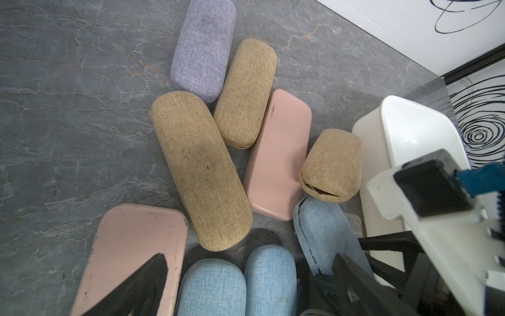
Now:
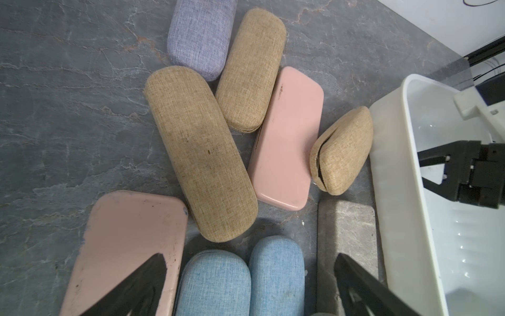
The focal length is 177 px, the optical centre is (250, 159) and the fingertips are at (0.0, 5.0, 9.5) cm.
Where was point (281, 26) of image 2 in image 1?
[272, 54]
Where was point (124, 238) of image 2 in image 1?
[129, 248]
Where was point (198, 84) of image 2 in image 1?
[198, 107]
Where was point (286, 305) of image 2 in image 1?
[279, 310]
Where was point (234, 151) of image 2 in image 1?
[230, 166]
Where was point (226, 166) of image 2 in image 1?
[223, 180]
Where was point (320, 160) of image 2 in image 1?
[308, 174]
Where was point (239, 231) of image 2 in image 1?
[235, 240]
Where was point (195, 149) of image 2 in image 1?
[196, 165]
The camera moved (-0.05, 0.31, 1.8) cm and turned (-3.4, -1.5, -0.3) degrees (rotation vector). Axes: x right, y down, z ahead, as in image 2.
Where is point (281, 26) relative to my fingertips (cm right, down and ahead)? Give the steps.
Same point in image 1: (272, 54)
Lens distortion: small, but non-square pixels can throw off triangulation
Depth ~ 22.8 cm
Right of the camera ~ 4.0 cm
Down from the camera ~ -16.1 cm
Offset = (right, down, depth) - fingertips = (4.0, -16.1, 22.8) - (0.0, 5.0, 9.5) = (4.0, -21.1, 13.3) cm
Would closing now pinch that exact spot? no
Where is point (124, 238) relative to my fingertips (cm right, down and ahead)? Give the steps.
Same point in image 1: (129, 248)
Lens distortion: small
Corrected for the turn = (129, 248) rotated by (3.4, 1.5, 0.3) degrees = (138, 233)
Shift in x = 138 - 124 = 14 px
Pixels from centre = 138 - 250 = -112 px
Depth = (focal length * move right - pixels from centre * move ahead) / shift = (177 * (-0.05) - (-112) * 1.8) / 14 = (-8.85 - (-201.6)) / 14 = 192.75 / 14 = 13.8 cm
Right of the camera ~ -9.9 cm
Down from the camera ~ 5.7 cm
Offset = (right, down, depth) - fingertips = (-9.9, 5.7, 13.8) - (0.0, 5.0, 9.5) = (-9.9, 0.7, 4.3) cm
Would closing now pinch that exact spot? no
